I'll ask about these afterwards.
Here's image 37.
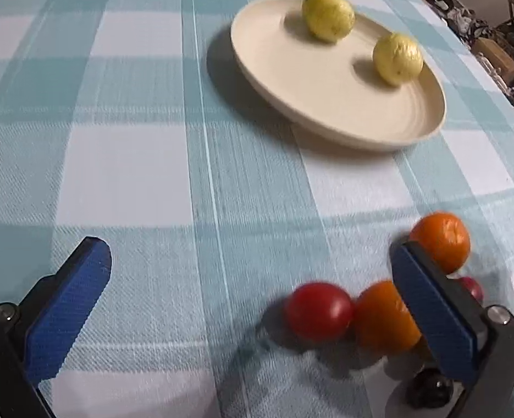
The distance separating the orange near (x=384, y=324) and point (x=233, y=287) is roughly 9.0cm.
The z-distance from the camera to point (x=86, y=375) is 15.4cm.
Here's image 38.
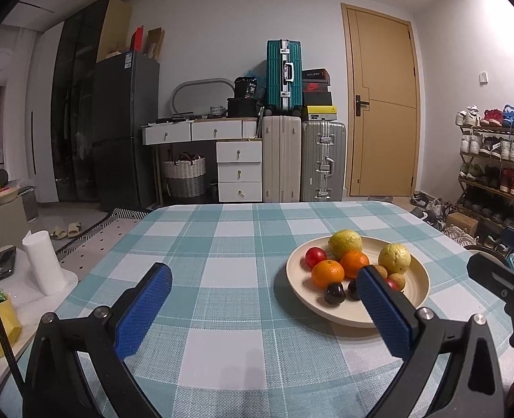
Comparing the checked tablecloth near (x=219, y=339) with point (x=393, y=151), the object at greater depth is point (x=393, y=151).
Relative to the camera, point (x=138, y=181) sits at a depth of 196.4cm.
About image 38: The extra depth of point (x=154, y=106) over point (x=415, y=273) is 184.1cm.
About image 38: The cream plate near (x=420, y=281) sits 26.2cm from the camera.
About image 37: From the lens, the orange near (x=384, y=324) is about 17.3cm away.
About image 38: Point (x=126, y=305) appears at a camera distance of 7.2cm.
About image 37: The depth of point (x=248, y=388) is 17.3cm.
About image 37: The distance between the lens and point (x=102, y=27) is 28.9cm.
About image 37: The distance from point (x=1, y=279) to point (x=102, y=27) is 26.8cm.
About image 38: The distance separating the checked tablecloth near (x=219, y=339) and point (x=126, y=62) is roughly 251.1cm.
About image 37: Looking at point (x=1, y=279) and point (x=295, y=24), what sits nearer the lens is point (x=1, y=279).
